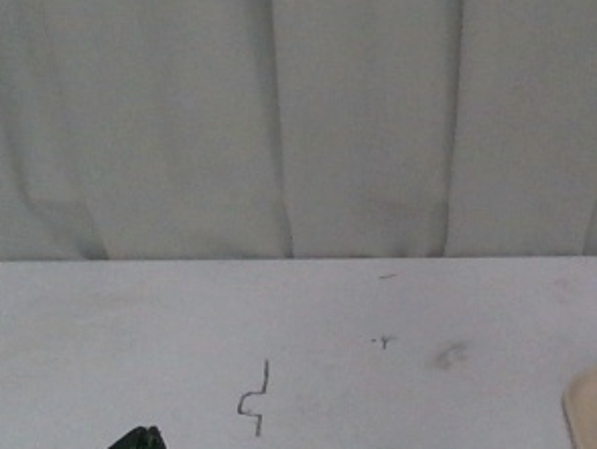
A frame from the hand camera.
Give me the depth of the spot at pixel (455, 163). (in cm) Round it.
57 cm
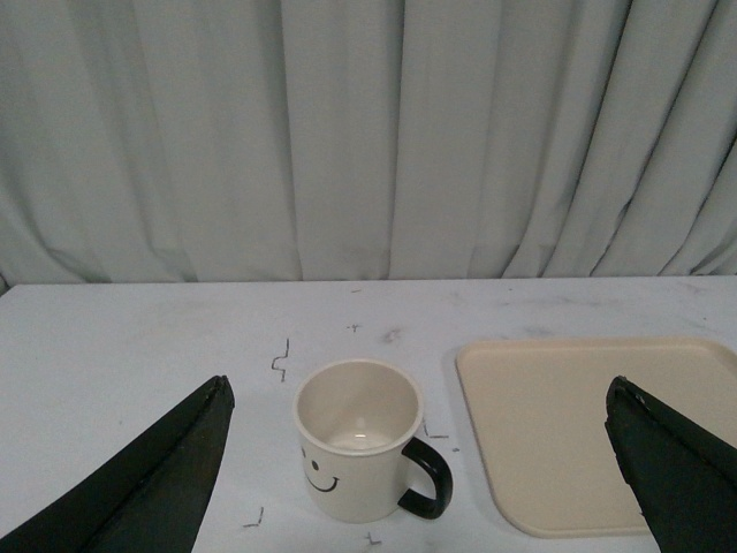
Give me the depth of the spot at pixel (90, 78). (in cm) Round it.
45 cm
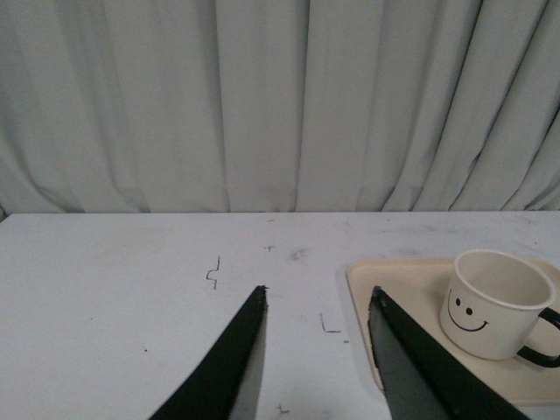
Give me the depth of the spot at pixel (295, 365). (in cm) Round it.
37 cm
